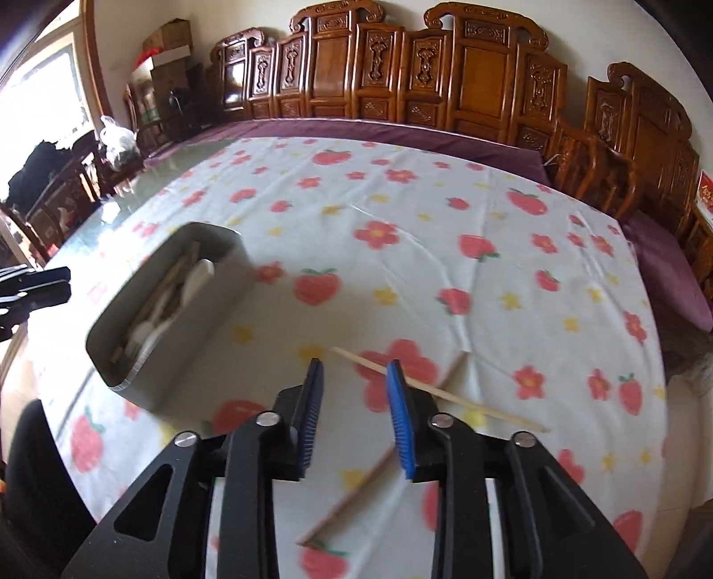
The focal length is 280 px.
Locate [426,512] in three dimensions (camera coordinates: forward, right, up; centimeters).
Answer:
(14.8, 5.1, -15.1)

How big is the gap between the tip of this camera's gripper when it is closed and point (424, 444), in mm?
64

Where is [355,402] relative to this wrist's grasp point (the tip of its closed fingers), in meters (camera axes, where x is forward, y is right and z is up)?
(0.078, -0.001, -0.044)

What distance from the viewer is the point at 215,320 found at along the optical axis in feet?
0.83

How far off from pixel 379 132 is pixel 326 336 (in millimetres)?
954

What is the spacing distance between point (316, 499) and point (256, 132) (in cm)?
137.3

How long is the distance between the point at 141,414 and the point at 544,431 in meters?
0.37

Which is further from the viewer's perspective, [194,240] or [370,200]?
[370,200]

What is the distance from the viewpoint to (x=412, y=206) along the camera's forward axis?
36.8 cm

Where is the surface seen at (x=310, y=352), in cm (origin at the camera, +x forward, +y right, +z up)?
(23.7, -3.9, -4.6)

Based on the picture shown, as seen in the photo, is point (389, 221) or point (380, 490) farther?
point (389, 221)

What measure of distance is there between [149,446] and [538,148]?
4.399ft

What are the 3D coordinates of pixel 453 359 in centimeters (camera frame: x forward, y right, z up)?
(22.4, 8.6, -5.1)

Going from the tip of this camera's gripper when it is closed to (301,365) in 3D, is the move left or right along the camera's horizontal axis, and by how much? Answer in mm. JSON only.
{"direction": "left", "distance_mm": 47}

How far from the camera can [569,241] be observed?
1.047 feet

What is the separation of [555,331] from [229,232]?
1.194 ft

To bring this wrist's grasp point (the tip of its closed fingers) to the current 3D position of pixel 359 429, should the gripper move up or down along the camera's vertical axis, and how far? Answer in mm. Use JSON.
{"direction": "down", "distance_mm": 61}

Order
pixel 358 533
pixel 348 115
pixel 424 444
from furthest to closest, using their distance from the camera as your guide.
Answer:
pixel 348 115
pixel 358 533
pixel 424 444

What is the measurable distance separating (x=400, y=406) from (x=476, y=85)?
121.2 centimetres

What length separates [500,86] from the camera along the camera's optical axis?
717 mm

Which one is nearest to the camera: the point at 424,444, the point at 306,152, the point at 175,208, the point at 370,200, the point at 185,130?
the point at 424,444

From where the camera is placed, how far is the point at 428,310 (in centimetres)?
25.8

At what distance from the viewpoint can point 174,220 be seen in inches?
15.95

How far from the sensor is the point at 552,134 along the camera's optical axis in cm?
71.8

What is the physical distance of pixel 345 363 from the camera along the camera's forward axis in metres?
0.23

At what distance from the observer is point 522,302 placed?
25.7 cm

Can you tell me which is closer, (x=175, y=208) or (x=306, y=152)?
(x=175, y=208)
